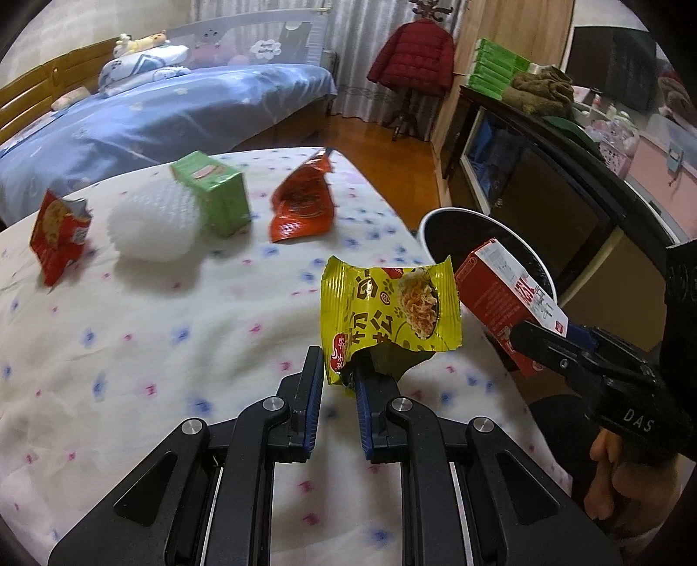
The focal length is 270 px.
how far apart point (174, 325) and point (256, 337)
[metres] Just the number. 0.056
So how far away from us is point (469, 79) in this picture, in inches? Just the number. 39.2
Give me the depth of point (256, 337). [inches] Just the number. 6.0
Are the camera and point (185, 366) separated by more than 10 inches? No
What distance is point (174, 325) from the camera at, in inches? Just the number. 5.8
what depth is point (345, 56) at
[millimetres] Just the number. 1704
